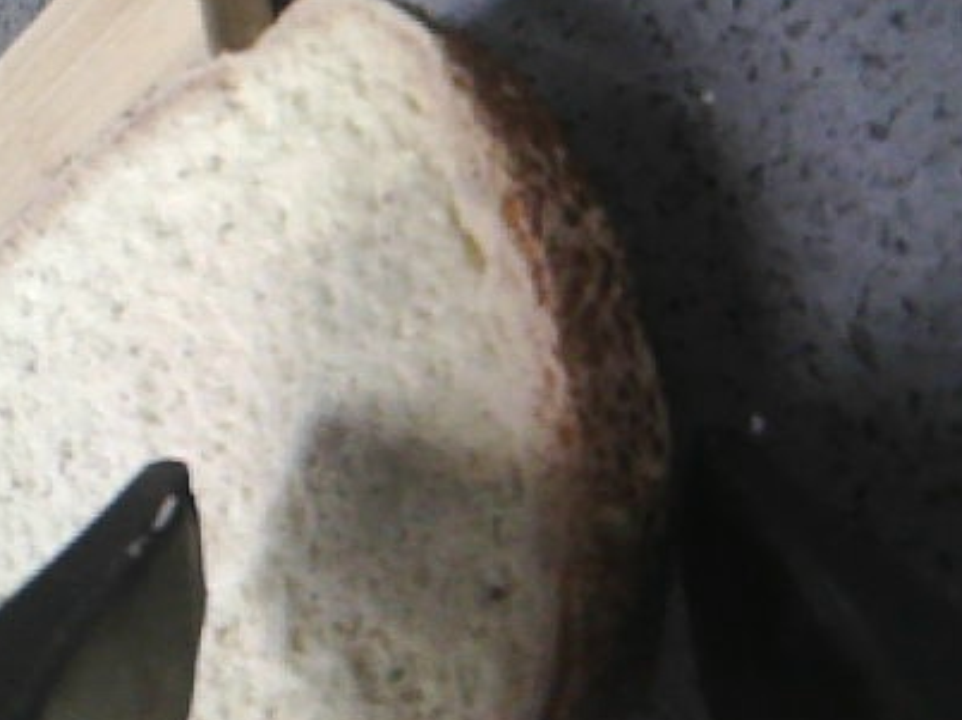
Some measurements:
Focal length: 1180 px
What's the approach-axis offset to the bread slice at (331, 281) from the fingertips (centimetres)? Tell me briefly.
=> The axial distance from the jaws to the bread slice at (331, 281) is 2.3 centimetres.
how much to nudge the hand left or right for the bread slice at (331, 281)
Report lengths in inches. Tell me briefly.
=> Measured left/right from the fingertips, the bread slice at (331, 281) sits 0.6 inches left.
